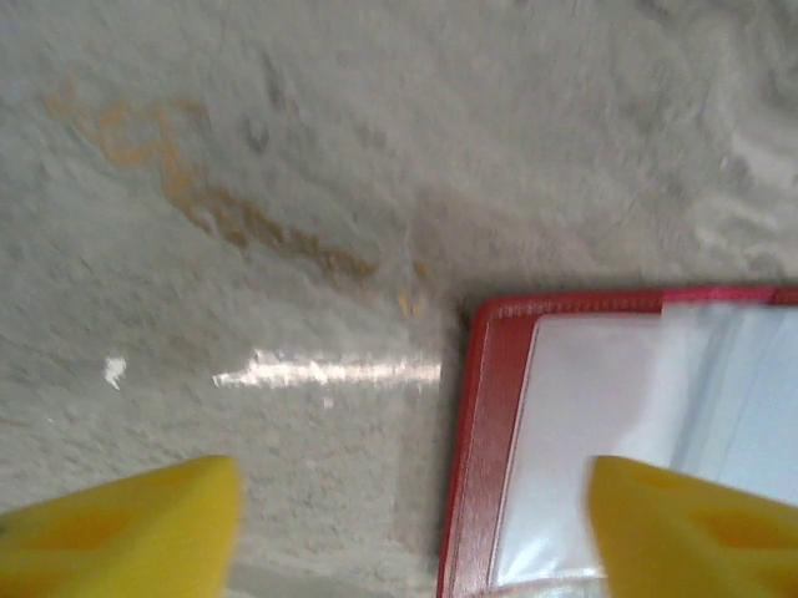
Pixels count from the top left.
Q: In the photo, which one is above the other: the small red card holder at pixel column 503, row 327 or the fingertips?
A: the small red card holder at pixel column 503, row 327
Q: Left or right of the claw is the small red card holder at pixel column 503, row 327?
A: right
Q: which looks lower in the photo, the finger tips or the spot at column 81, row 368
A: the finger tips
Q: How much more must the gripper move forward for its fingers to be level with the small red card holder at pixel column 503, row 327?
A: 45 mm
